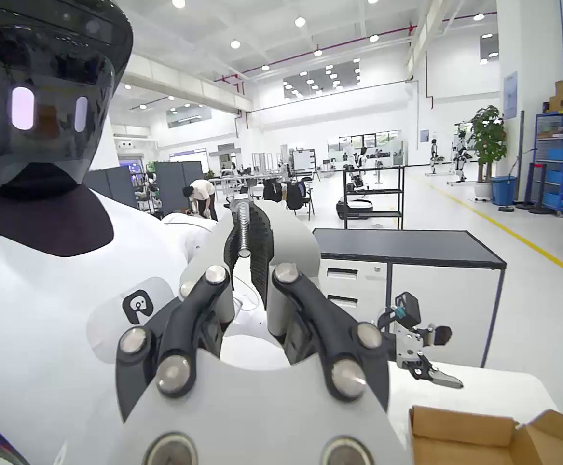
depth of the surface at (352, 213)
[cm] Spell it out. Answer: three hundred thirty-three centimetres
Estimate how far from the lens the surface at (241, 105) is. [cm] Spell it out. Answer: six hundred fifty-six centimetres
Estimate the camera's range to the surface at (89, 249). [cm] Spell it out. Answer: twenty-four centimetres
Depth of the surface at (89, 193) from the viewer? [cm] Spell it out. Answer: twenty-nine centimetres
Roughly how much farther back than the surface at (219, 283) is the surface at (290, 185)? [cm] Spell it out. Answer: four hundred eighteen centimetres
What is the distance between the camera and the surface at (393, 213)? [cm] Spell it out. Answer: three hundred centimetres
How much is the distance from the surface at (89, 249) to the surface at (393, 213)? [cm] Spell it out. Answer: three hundred twenty-one centimetres
